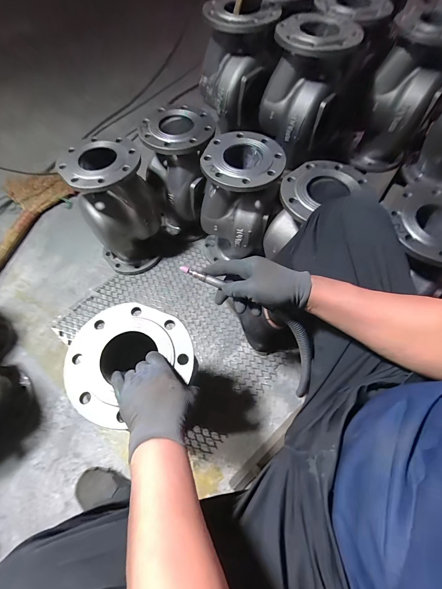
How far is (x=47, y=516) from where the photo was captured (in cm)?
64.2

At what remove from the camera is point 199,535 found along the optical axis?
0.234 metres

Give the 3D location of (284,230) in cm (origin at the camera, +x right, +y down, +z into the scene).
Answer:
(16.9, -17.1, 79.0)

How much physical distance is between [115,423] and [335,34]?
1.018 meters

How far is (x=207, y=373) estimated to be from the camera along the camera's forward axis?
0.819m

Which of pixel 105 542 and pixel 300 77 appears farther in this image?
pixel 300 77

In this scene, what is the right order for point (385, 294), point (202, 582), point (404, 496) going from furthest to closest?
1. point (385, 294)
2. point (404, 496)
3. point (202, 582)

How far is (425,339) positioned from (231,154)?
0.661 metres

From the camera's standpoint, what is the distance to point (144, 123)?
0.814m

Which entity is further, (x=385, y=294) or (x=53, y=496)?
(x=53, y=496)

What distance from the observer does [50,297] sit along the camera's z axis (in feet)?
3.069

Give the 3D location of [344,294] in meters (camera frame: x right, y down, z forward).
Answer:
(0.174, 0.001, 0.415)

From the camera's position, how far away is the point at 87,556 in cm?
24.5

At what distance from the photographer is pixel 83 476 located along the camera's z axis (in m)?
0.664

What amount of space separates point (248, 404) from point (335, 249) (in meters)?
0.503

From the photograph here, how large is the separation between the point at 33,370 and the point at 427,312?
3.128ft

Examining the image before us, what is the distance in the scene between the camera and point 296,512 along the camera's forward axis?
349mm

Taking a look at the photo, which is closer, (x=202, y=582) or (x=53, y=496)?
(x=202, y=582)

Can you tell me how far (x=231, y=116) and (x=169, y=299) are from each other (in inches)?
25.34

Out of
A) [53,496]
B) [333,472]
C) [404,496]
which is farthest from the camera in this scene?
[53,496]

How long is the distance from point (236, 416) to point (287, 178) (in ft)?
2.079

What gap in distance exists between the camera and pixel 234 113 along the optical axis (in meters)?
0.954

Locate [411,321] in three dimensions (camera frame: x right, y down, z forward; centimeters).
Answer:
(24.1, 3.6, 37.5)
